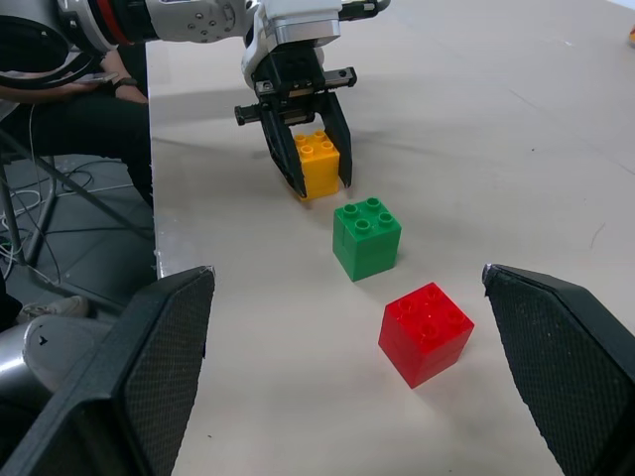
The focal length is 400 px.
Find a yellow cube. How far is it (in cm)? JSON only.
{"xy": [318, 154], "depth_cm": 27.3}
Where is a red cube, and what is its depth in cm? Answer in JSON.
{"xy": [427, 331], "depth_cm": 17.4}
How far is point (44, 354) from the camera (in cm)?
32.7
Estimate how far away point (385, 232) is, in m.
0.220
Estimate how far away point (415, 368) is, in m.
0.179
